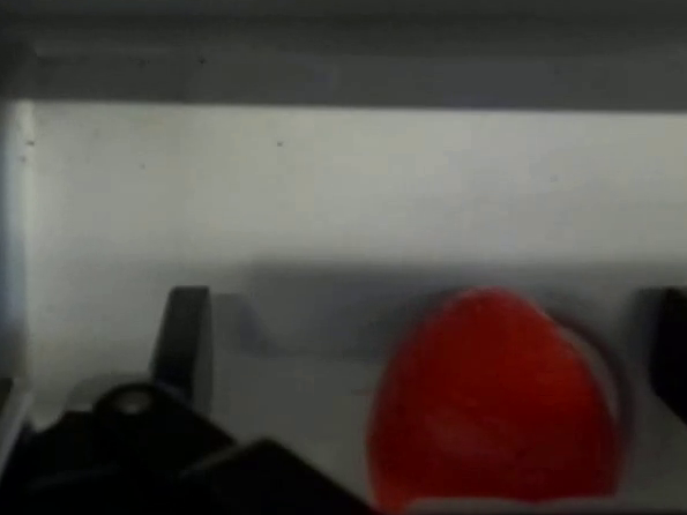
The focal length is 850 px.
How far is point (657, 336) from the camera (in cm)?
15.4
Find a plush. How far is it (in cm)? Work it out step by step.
Location: (495, 400)
Endpoints: (372, 408), (607, 387)
Apparent size = sqrt((607 - 372)^2 + (408 - 387)^2) = 236 px
Physical size ≈ 4.0 cm
Distance = focal length * physical size / apparent size = 850 * 4.0 / 236 = 14.4 cm
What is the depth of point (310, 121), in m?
0.165
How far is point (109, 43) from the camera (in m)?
0.168
